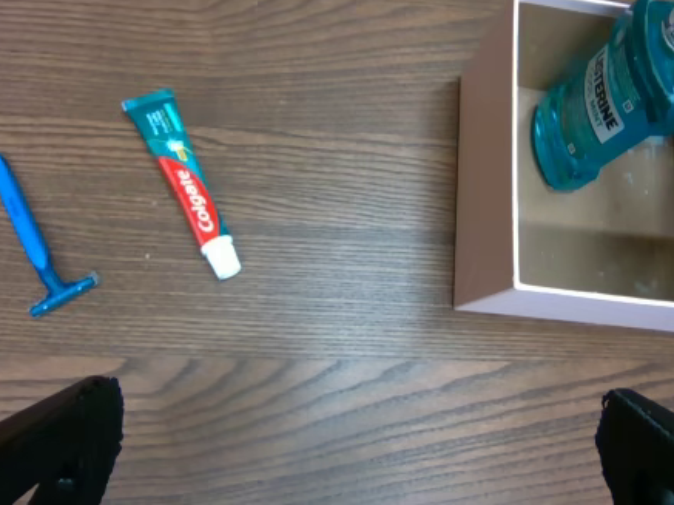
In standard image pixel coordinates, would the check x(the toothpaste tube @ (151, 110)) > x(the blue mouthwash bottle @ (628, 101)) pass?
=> No
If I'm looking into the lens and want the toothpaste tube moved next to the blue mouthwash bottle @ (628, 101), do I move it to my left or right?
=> Left
